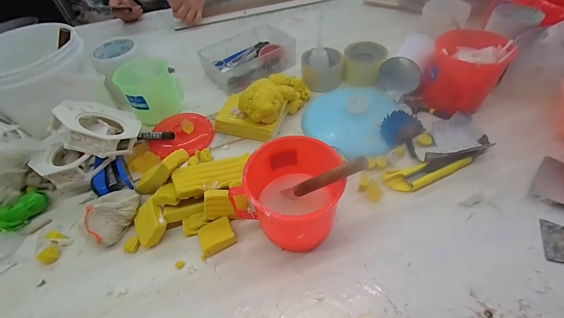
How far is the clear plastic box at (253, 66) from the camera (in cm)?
64.9
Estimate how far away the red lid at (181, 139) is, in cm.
51.8
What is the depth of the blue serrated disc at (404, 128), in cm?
47.8
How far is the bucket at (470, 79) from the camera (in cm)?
48.4
